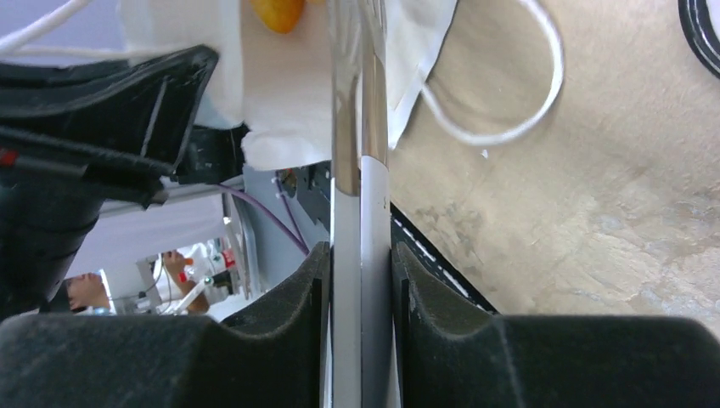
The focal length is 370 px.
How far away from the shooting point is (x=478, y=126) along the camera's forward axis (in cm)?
23.1

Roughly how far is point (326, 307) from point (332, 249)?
0.088 feet

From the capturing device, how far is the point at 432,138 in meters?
0.271

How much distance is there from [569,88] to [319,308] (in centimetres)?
16.2

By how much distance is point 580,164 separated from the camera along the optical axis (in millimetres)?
182

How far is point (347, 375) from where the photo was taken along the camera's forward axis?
0.393ft

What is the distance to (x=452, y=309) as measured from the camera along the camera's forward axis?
80 millimetres

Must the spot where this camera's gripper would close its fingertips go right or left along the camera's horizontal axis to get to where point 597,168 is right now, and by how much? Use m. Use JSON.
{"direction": "right", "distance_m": 0.113}

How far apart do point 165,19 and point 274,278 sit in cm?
63.7

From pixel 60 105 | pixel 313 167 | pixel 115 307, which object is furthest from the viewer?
pixel 115 307

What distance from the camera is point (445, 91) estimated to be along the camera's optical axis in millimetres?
248

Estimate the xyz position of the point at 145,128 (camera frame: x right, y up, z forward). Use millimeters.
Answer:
(-134, 49, 220)

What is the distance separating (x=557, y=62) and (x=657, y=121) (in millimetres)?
53

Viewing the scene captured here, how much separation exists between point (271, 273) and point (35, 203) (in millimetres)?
609

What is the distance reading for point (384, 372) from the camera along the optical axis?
12.4 cm

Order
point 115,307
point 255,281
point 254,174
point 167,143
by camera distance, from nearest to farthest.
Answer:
point 167,143, point 254,174, point 255,281, point 115,307

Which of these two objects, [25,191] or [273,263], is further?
[273,263]

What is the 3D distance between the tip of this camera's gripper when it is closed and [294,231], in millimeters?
479

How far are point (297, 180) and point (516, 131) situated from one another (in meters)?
0.370

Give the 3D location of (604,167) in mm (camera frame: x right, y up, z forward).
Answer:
(113, 20, 173)

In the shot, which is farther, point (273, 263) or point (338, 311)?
point (273, 263)

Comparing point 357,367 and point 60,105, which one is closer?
point 357,367

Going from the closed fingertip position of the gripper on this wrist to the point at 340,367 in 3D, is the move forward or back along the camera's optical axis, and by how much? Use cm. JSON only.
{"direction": "back", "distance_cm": 2.9}

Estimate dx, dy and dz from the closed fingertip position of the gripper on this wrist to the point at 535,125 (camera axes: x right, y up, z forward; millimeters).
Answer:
(93, 61, 48)

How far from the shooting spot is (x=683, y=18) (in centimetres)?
12.3

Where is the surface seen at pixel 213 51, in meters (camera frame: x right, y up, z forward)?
(-0.095, 0.098, 0.226)

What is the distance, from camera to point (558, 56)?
7.01 inches
